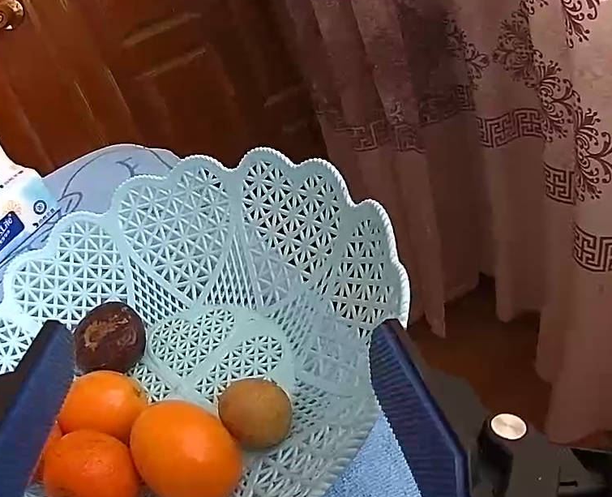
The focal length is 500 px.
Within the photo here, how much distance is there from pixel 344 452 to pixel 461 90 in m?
0.740

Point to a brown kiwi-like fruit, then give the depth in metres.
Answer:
(254, 413), 0.177 metres

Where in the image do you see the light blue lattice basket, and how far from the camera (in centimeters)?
[303, 237], 23.4 centimeters

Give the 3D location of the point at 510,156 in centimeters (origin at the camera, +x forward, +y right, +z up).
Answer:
(74.5, 33.2, 13.8)

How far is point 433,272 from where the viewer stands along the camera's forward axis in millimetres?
916

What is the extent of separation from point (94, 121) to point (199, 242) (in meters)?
0.967

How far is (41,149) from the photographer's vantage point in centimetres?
108.3

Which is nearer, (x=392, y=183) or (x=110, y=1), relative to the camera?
(x=392, y=183)

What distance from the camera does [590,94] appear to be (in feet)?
1.258

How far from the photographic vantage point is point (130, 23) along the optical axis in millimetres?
979

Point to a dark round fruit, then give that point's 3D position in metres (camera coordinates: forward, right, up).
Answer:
(109,338), at (0.226, -0.093, -0.045)

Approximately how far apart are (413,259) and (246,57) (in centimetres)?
58.9

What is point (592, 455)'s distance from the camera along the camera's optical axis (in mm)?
77

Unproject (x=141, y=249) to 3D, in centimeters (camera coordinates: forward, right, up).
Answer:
(26.9, -9.2, -0.1)

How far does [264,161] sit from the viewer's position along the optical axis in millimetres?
240

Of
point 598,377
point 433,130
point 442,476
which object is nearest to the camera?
point 442,476

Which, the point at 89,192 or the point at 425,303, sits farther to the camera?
the point at 425,303

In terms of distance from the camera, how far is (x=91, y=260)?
0.263m

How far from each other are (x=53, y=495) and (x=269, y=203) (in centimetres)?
16.6

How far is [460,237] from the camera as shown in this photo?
3.024 feet
